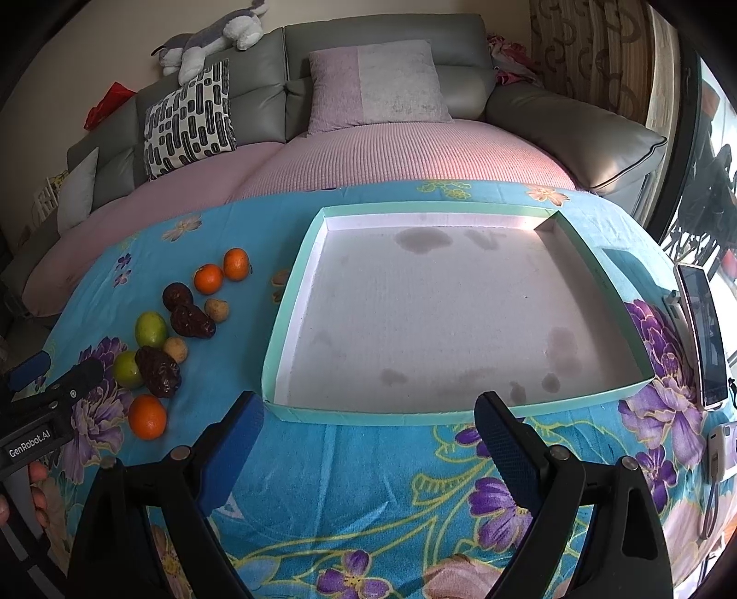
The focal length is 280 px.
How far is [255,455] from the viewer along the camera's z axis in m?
0.17

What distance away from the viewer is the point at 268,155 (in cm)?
74.0

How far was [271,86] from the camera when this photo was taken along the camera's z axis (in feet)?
2.43

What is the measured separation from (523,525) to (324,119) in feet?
2.89

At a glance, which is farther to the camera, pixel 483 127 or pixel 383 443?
pixel 483 127

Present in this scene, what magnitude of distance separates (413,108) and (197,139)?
0.68 m

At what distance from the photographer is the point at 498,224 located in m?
0.30

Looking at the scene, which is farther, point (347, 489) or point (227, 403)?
point (227, 403)

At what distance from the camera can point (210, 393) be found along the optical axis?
19.9 cm

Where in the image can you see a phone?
(704,332)

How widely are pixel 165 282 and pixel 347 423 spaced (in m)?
0.31

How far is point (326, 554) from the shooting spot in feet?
0.40

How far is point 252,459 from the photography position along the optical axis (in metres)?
0.17

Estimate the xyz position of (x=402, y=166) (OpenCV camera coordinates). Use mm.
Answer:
(62, -268, 448)

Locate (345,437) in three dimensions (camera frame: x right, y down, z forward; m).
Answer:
(-0.014, 0.079, 0.173)

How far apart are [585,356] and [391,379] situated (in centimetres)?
16.5

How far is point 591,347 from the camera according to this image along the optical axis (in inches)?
7.31

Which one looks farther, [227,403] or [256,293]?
[256,293]

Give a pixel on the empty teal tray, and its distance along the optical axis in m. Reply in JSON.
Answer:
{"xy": [359, 417], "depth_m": 0.160}
